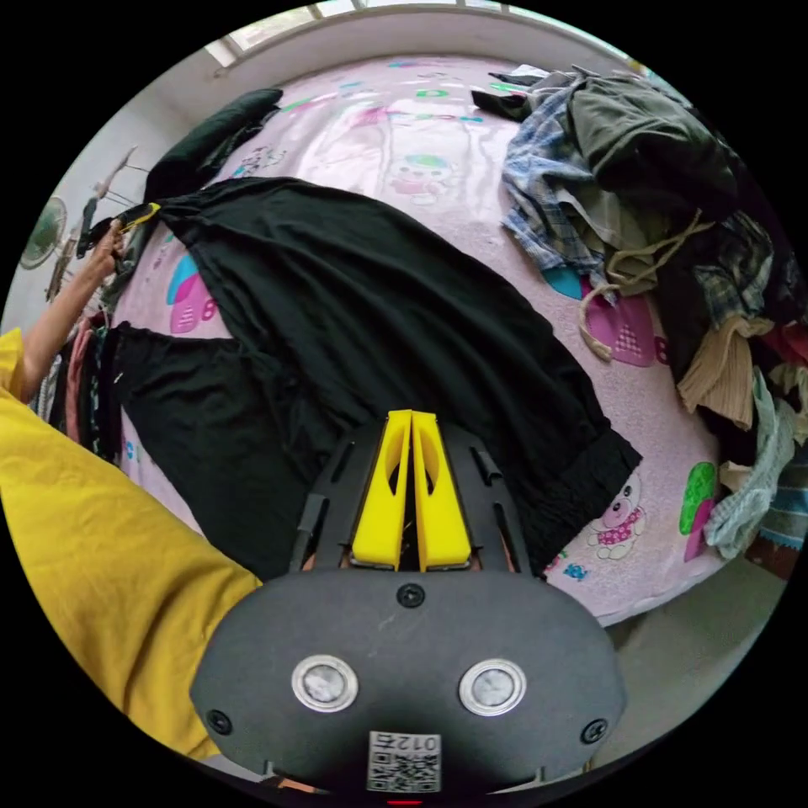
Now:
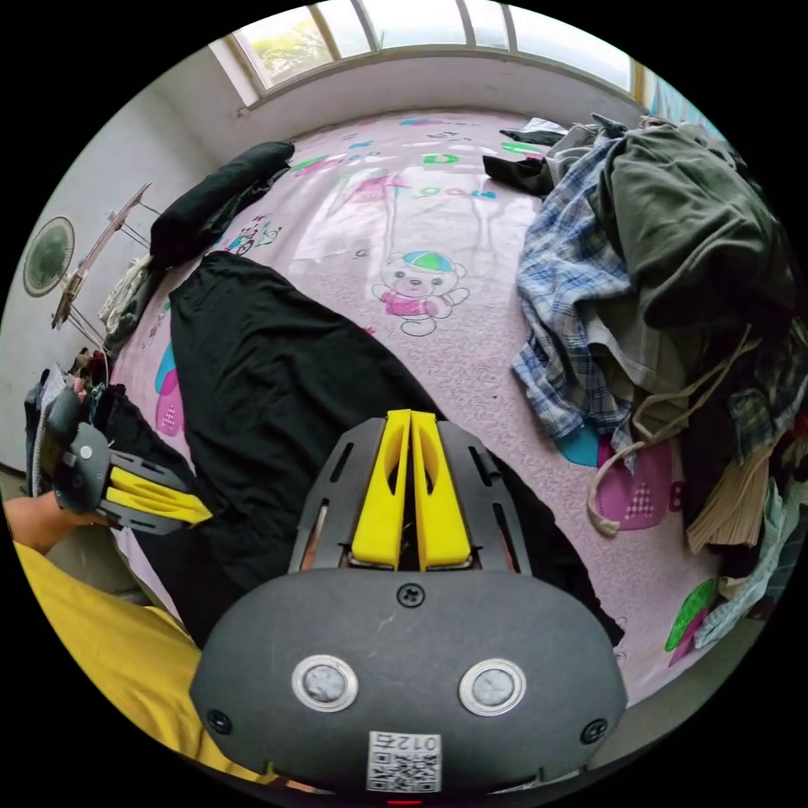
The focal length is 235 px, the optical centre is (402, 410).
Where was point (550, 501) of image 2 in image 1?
[547, 317]
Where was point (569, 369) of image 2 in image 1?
[546, 221]
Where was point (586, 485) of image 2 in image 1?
[575, 312]
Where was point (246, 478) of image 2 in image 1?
[272, 326]
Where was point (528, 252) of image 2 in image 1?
[511, 155]
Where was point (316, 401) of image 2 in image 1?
[341, 250]
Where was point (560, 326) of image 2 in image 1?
[534, 190]
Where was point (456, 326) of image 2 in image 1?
[454, 199]
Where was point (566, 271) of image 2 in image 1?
[538, 161]
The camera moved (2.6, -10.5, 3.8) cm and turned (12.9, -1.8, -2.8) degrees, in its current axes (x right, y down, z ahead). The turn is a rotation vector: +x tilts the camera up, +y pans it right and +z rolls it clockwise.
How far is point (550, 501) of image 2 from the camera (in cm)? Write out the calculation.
In image 1: (547, 317)
Lens distortion: too large to triangulate
Depth ≈ 15.6 cm
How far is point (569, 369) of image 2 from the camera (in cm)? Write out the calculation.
In image 1: (546, 221)
Lens distortion: too large to triangulate
Depth ≈ 15.8 cm
